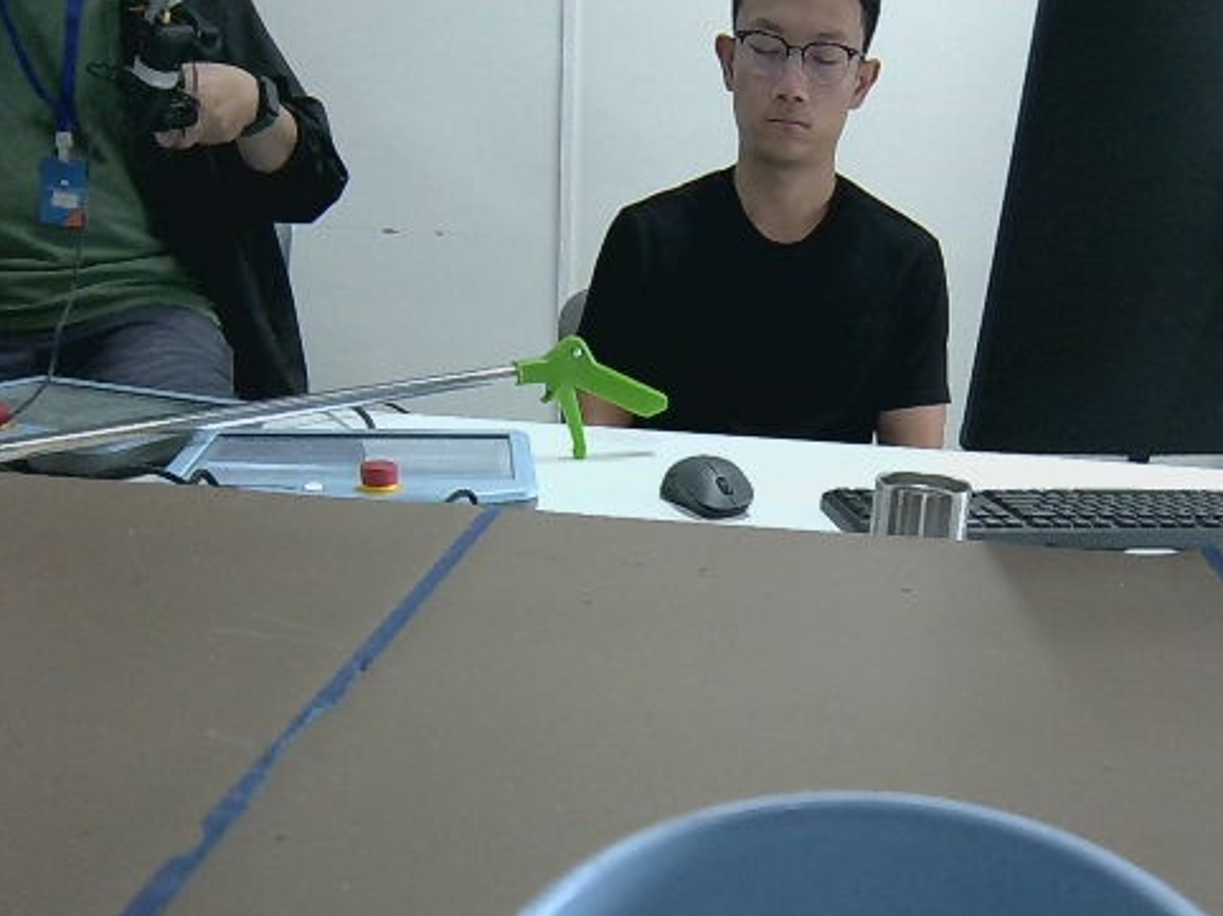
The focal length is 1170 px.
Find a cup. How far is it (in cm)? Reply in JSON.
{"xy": [917, 503], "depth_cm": 68.4}
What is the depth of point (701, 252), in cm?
147.6
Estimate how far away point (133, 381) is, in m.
1.43
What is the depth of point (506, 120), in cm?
237.6
